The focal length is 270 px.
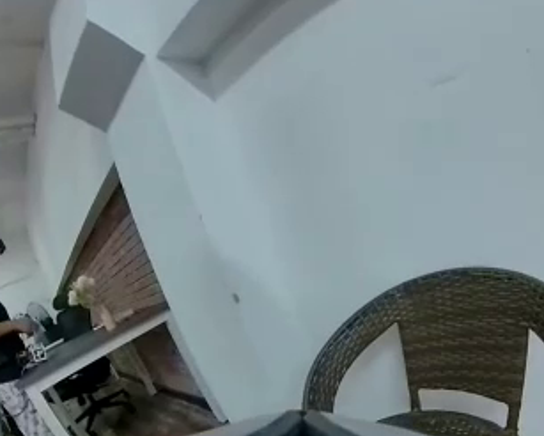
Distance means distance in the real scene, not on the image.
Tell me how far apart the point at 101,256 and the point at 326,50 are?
2047 millimetres

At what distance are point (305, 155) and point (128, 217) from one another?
1.16m

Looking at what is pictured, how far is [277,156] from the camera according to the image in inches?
28.72

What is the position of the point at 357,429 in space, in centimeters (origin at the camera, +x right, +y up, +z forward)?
(2.9, -7.4, 7.2)

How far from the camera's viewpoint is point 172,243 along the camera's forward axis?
792 millimetres

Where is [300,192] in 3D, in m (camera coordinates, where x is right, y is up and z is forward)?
(0.073, 0.068, 0.703)

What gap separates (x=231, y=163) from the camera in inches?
31.93

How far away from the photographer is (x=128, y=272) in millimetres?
1606

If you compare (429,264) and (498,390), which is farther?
(429,264)

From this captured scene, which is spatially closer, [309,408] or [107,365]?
[309,408]

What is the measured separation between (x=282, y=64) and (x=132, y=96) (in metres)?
0.47

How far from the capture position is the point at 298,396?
68.0 cm

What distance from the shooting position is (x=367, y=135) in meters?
0.57

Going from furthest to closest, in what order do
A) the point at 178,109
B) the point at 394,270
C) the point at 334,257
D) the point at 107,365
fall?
the point at 107,365, the point at 178,109, the point at 334,257, the point at 394,270

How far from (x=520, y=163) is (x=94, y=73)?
44.47 inches

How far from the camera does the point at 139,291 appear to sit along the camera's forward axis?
5.125ft

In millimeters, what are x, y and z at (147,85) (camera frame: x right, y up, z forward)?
(-352, 385, 737)

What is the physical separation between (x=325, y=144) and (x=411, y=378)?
583mm

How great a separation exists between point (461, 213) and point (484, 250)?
0.09 meters

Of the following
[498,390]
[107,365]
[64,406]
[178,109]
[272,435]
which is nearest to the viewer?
[272,435]

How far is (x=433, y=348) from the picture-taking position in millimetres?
454

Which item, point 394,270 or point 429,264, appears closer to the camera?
point 429,264

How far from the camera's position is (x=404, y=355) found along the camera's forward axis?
495 mm
